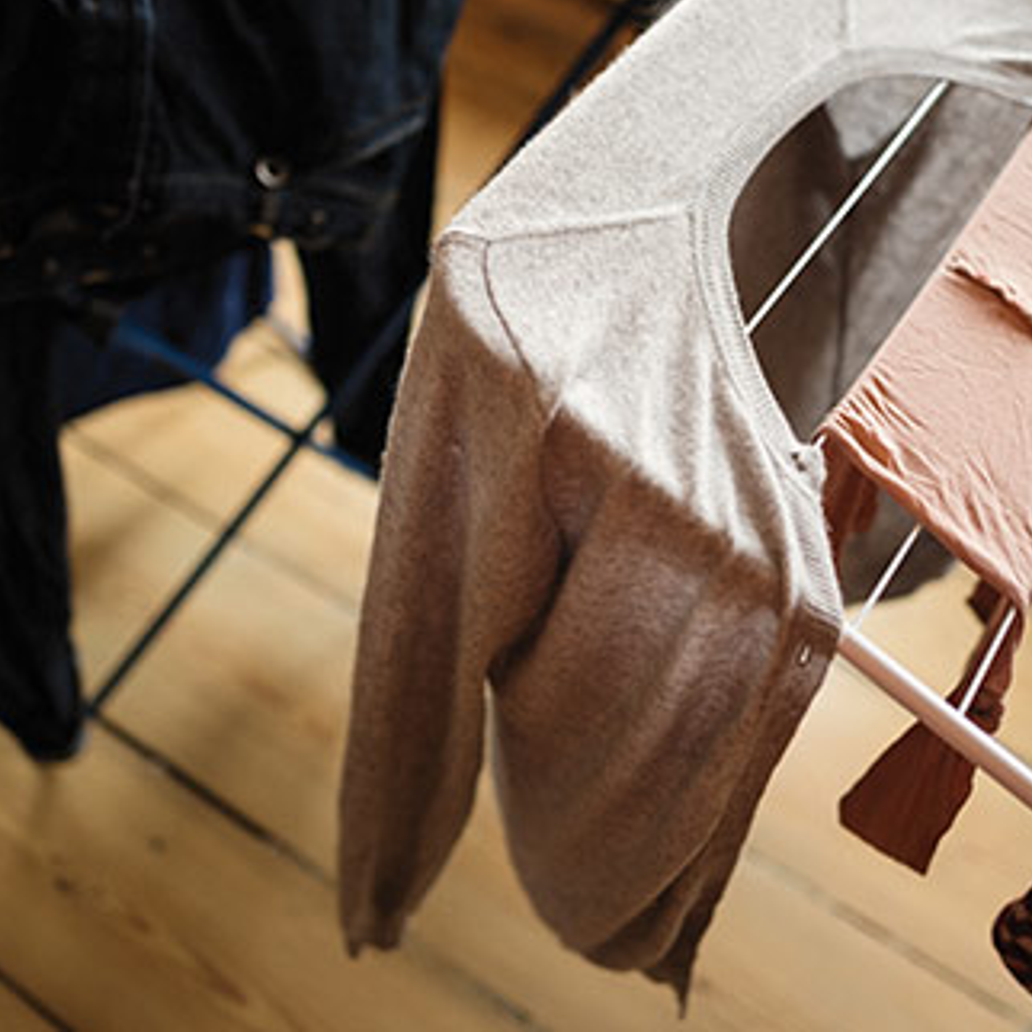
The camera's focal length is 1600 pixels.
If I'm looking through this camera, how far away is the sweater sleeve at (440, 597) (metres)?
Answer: 1.155
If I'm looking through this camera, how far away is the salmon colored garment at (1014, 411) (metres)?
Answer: 1.060
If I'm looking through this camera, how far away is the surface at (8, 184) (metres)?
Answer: 1.244
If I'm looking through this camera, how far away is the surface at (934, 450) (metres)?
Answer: 1.015
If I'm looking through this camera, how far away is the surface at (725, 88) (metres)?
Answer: 1.115
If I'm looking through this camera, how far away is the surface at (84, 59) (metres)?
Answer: 1.199
